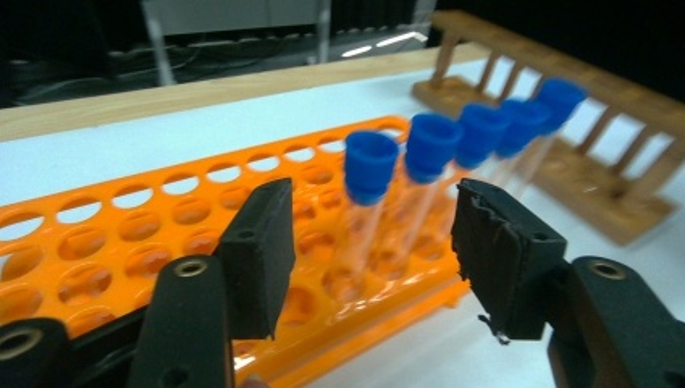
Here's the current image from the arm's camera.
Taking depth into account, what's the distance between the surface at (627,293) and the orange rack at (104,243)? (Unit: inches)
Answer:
7.1
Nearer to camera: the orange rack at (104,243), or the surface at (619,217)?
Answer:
orange rack at (104,243)
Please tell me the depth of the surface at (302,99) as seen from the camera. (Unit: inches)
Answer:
14.1
